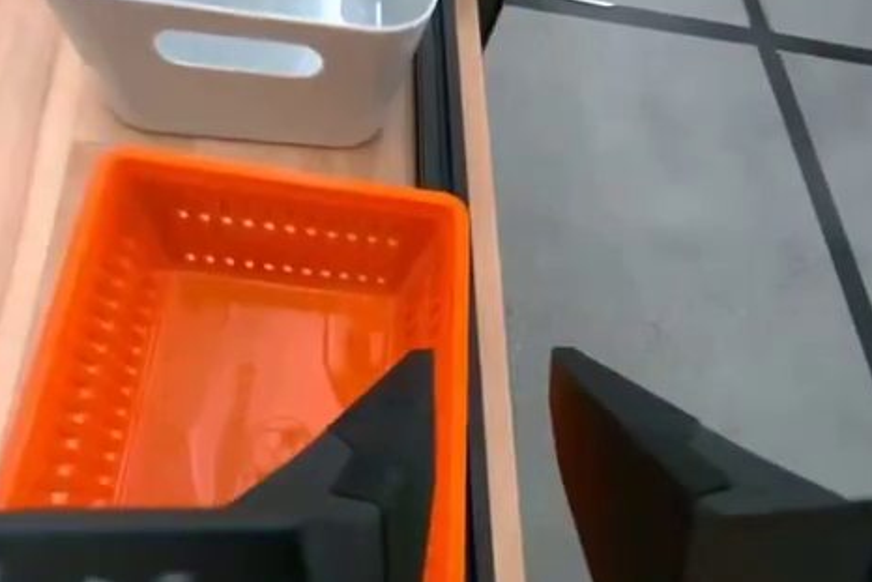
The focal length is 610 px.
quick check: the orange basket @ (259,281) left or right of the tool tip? Left.
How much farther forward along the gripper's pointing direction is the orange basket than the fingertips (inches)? Approx. 5.3 inches.
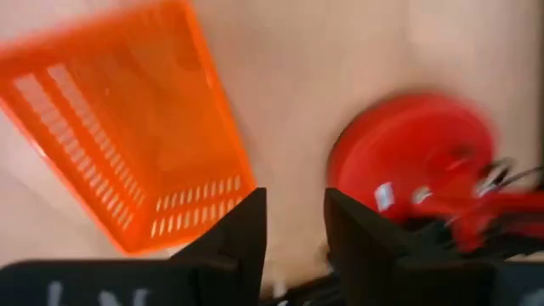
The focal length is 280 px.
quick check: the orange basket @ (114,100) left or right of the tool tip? Left.
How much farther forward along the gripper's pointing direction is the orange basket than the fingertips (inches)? Approx. 4.1 inches.
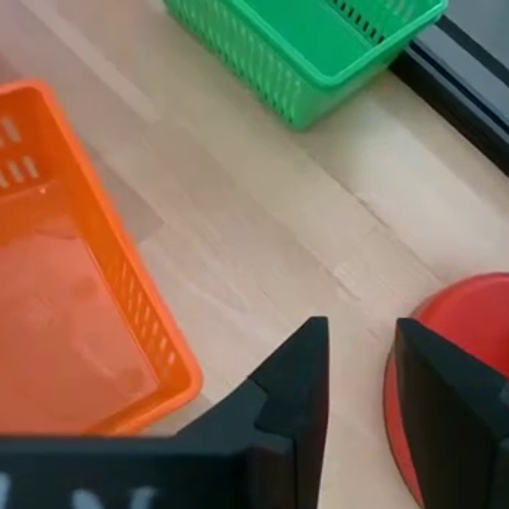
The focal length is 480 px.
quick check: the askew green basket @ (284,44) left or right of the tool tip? Left.
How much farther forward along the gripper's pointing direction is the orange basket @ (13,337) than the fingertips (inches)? Approx. 3.8 inches.
